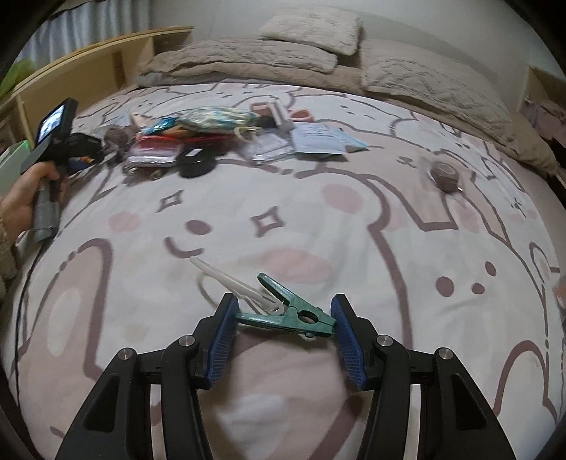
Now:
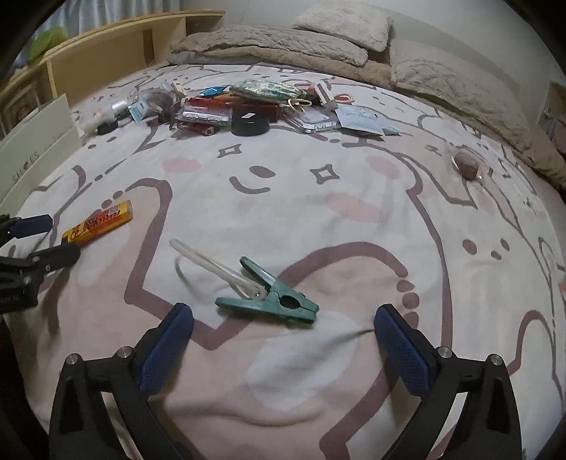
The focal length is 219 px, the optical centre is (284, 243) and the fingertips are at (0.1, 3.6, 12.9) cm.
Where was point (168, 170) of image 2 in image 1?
[113, 228]
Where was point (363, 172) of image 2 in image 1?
[315, 210]
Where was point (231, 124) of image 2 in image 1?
[176, 164]
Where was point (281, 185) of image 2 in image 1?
[216, 244]
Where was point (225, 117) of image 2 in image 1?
[171, 157]
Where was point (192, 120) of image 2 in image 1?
[138, 164]
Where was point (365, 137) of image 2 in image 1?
[324, 160]
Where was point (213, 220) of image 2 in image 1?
[146, 293]
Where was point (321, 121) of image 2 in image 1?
[273, 148]
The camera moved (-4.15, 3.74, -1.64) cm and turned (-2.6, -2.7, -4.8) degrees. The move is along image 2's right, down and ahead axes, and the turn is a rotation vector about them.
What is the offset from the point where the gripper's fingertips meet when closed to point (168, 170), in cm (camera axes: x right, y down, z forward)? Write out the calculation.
Match in image 1: (113, 228)
Lens distortion: too large to triangulate
Depth by eye ≈ 18.8 cm
Right of the camera ≈ -11.6 cm
Down from the camera ≈ -7.3 cm
From the fingertips = (right, down, depth) - fingertips = (-11.6, -7.3, 18.8) - (0.1, 3.6, 12.9) = (-11.7, -10.9, 5.9) cm
Is that point where the fingertips would close? no
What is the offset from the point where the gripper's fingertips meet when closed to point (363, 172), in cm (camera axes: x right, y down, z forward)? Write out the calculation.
Match in image 1: (315, 210)
Lens distortion: too large to triangulate
Depth by eye ≈ 20.3 cm
Right of the camera ≈ 8.0 cm
Down from the camera ≈ -7.2 cm
From the fingertips = (right, down, depth) - fingertips = (8.0, -7.2, 20.3) - (0.1, 3.6, 12.9) = (7.9, -10.8, 7.4) cm
Is that point where the fingertips would close? no
